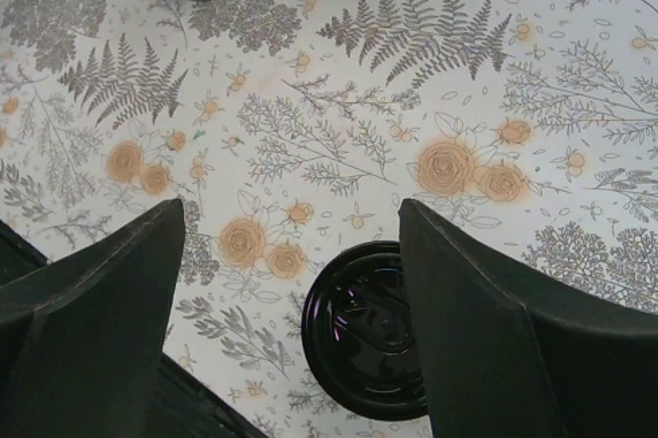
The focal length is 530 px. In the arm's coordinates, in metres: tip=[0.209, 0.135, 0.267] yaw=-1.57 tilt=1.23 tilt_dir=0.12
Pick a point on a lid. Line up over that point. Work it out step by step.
Lid: at (357, 331)
Where the gripper would land: (388, 269)
Gap right in the picture ~ -0.019 m
Gap up in the picture ~ -0.032 m
Picture right, in the arm's axes = (cos(yaw), sin(yaw)) = (cos(-1.57), sin(-1.57)) = (0.001, -1.000)
Picture up, in the arm's axes = (-sin(yaw), cos(yaw)) = (1.000, 0.001)
Move = gap right * picture right + gap up * picture up = -0.019 * (0.001, -1.000) + (-0.032) * (1.000, 0.001) = (-0.032, 0.019) m
New position = tip + move = (0.209, 0.135) + (-0.032, 0.019) = (0.177, 0.154) m
Distance to move = sqrt((-0.032)**2 + 0.019**2) = 0.037 m
Already lined up (within 0.02 m)? 0.037 >= 0.02, so no
